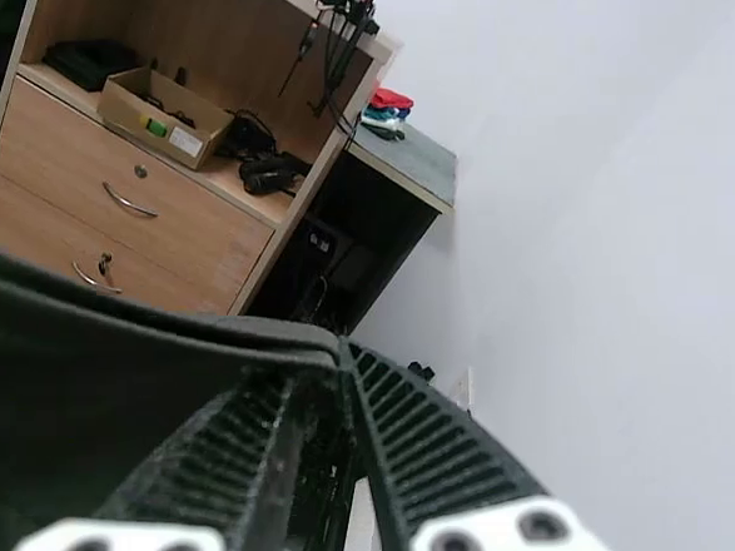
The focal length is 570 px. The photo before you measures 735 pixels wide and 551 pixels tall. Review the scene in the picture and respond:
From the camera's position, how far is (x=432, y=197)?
115.1cm

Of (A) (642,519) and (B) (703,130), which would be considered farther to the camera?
(B) (703,130)

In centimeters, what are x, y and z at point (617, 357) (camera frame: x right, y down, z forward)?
(36.1, 11.8, 82.5)

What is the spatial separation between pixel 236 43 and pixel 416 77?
53.6cm

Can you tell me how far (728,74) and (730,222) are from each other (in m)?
0.337

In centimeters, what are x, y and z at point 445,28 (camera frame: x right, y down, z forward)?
(19.4, -61.9, 141.8)

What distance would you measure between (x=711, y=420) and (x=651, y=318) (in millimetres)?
202

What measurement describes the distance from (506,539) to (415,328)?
1.491 meters

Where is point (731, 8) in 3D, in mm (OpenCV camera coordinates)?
(666, -489, 1028)

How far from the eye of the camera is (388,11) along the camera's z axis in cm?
142.3

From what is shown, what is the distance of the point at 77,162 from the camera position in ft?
3.335

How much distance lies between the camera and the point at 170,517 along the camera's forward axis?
8.1cm

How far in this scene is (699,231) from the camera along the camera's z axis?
2.637ft

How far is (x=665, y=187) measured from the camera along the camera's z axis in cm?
93.3

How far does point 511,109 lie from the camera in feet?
4.797

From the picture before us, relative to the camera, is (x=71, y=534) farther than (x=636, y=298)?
No

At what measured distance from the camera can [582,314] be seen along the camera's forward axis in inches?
37.83

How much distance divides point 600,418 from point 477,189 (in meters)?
0.841

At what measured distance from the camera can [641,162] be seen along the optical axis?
1.034 metres

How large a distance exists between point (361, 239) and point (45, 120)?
68.0 centimetres

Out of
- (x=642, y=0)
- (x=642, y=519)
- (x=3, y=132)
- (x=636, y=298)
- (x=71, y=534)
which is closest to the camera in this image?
(x=71, y=534)

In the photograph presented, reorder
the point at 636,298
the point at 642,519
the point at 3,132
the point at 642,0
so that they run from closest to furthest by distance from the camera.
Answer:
the point at 642,519 → the point at 636,298 → the point at 3,132 → the point at 642,0

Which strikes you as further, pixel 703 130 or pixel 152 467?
pixel 703 130
